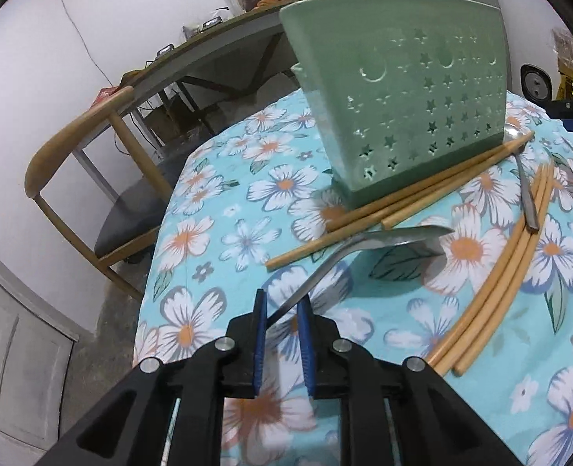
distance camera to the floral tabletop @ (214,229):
20 cm
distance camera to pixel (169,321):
15 cm
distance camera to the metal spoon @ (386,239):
10 cm
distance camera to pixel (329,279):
13 cm
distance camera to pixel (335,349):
7 cm
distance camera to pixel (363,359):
7 cm
